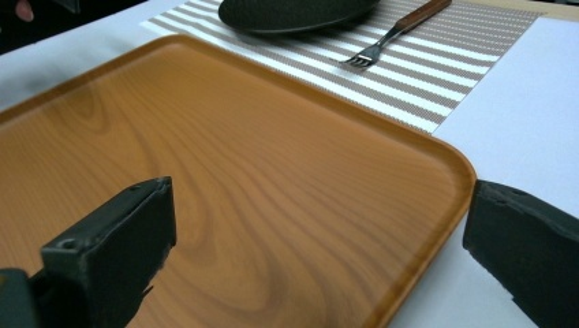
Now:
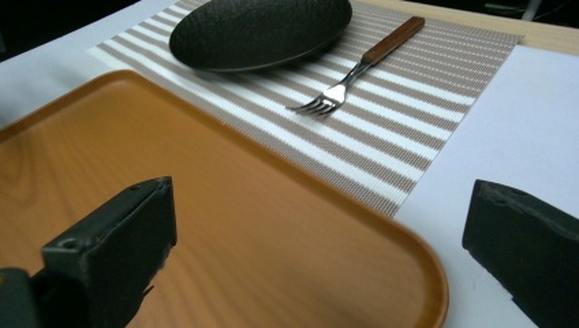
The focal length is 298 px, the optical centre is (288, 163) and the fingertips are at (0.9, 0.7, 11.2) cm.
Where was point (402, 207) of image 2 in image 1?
[434, 133]
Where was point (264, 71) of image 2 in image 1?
[304, 37]
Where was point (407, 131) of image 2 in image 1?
[437, 81]
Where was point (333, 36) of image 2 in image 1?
[368, 6]
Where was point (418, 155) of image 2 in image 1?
[447, 97]
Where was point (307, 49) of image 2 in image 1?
[345, 16]
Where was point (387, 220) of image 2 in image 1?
[422, 136]
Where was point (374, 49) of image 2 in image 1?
[406, 17]
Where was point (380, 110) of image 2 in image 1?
[411, 65]
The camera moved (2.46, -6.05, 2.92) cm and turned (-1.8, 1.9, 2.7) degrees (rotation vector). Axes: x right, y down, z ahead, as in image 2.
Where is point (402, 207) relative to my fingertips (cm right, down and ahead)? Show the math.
In image 1: (434, 133)
Lens distortion: small
With the camera's turn undone = (434, 133) rotated by (1.8, -1.9, -2.7) degrees = (421, 118)
Parallax in y = 118 - 207 = -89 px
Pixels from centre = 118 - 163 = -45 px
Depth = (focal length * move down - pixels from centre * move ahead) / parallax = (298 * (-6.05) - (-45) * 2.92) / (-89) = (-1802.9 - (-131.4)) / (-89) = -1671.5 / (-89) = 18.8 cm
Right of the camera = (x - centre x) * depth / focal length = (402 - 288) * 18.8 / 298 = 7.2 cm
Down from the camera = (y - centre y) * depth / focal length = (207 - 163) * 18.8 / 298 = 2.8 cm
From the fingertips = (right, down, depth) - fingertips = (7.2, 2.8, 18.8) - (0.9, 0.7, 11.2) = (6.3, 2.1, 7.6) cm
Between the fingers? no
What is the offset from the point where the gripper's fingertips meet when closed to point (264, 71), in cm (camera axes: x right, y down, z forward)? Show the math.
In image 1: (304, 37)
Lens distortion: small
With the camera's turn undone = (304, 37) rotated by (1.8, -1.9, -2.7) degrees = (288, 26)
Parallax in y = 26 - 71 = -45 px
Pixels from centre = 26 - 163 = -137 px
Depth = (focal length * move down - pixels from centre * move ahead) / parallax = (298 * (-6.05) - (-137) * 2.92) / (-45) = (-1802.9 - (-400.04)) / (-45) = -1402.86 / (-45) = 31.2 cm
Right of the camera = (x - centre x) * depth / focal length = (264 - 288) * 31.2 / 298 = -2.5 cm
Down from the camera = (y - centre y) * depth / focal length = (71 - 163) * 31.2 / 298 = -9.6 cm
From the fingertips = (right, down, depth) - fingertips = (-2.5, -9.6, 31.2) - (0.9, 0.7, 11.2) = (-3.4, -10.3, 20.0) cm
Between the fingers? no
